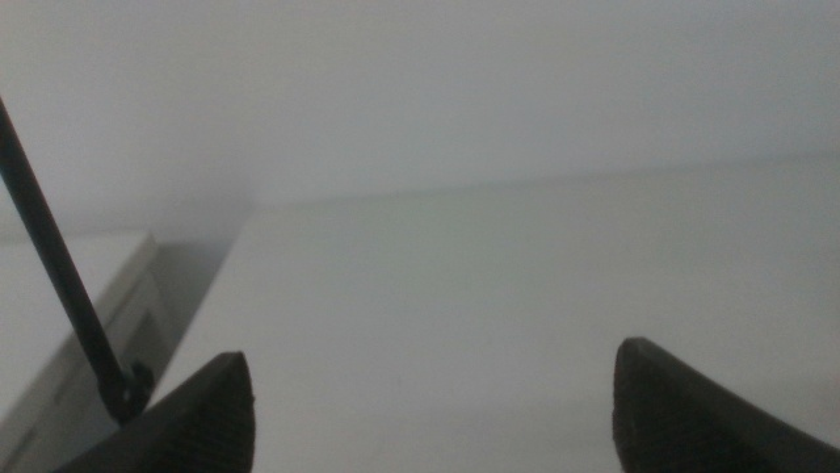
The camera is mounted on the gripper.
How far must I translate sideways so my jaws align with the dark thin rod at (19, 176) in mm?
About 272 mm left, I think.

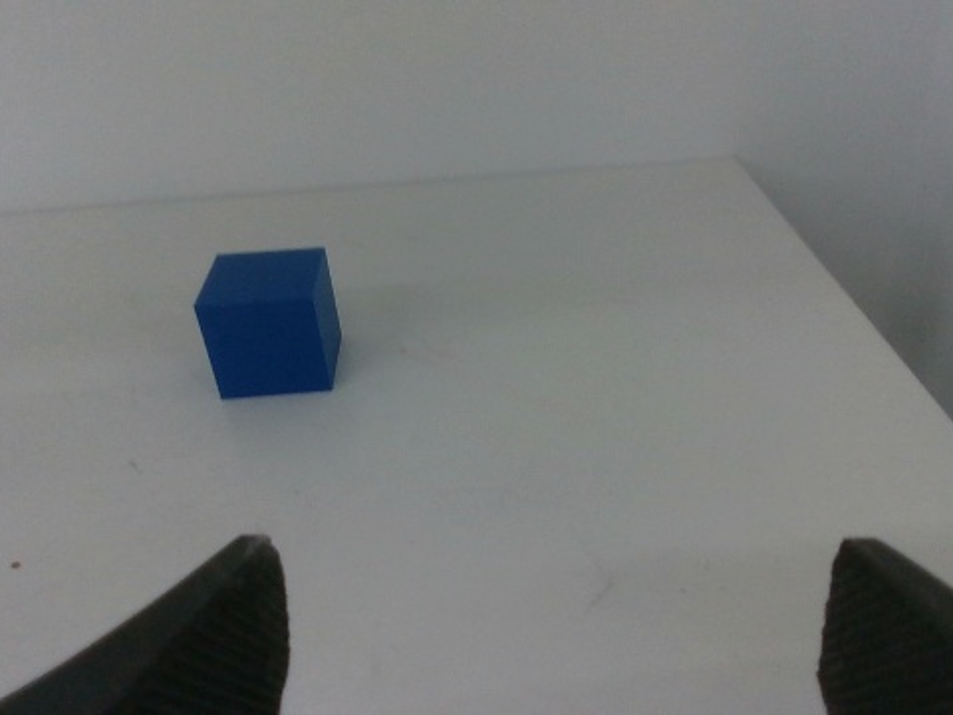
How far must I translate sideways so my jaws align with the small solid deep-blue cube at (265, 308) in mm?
About 112 mm left, I think.

